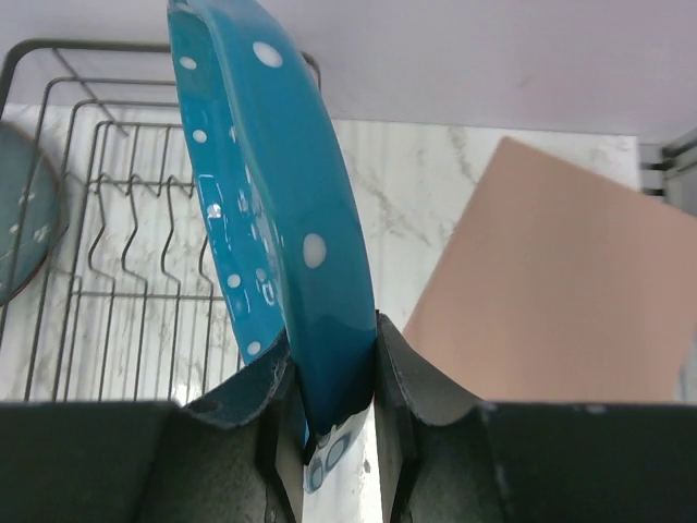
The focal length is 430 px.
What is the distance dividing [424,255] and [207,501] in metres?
0.393

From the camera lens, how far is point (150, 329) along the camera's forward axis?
0.410 m

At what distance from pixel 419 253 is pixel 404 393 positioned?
14.03 inches

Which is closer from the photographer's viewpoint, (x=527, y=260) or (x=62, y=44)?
(x=62, y=44)

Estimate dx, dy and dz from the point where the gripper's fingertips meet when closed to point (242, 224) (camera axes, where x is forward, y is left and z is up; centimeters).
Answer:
(6.3, 5.0, 3.9)

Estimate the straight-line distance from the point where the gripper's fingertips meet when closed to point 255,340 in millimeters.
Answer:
85

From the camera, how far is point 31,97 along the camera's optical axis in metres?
0.427

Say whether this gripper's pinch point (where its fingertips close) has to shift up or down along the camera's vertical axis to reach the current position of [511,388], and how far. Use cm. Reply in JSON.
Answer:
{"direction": "down", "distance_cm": 9.5}

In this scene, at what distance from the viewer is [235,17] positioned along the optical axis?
10.4 centimetres

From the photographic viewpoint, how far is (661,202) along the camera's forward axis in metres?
0.421

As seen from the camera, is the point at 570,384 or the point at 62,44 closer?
the point at 62,44

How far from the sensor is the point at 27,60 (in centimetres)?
36.6

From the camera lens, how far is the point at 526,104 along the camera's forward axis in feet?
1.336

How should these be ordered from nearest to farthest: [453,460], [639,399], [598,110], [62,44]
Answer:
[453,460] → [62,44] → [639,399] → [598,110]

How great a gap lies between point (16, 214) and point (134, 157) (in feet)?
0.414

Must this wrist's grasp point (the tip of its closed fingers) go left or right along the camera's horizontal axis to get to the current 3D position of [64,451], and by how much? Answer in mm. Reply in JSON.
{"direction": "left", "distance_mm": 19}

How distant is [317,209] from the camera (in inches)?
3.85

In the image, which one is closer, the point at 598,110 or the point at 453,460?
the point at 453,460

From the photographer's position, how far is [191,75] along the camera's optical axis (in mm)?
191

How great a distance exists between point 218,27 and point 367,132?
36.4 cm

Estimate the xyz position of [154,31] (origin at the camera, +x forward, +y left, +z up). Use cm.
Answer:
(32.6, 14.8, 17.9)

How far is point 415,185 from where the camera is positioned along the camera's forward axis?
442 millimetres

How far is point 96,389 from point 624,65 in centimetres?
54.6

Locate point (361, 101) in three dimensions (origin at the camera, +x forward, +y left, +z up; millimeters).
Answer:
(417, -14, 158)

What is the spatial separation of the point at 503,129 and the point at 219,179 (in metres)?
0.349

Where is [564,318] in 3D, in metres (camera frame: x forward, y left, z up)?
(0.403, -0.208, -0.053)

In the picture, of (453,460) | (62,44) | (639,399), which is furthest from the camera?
(639,399)
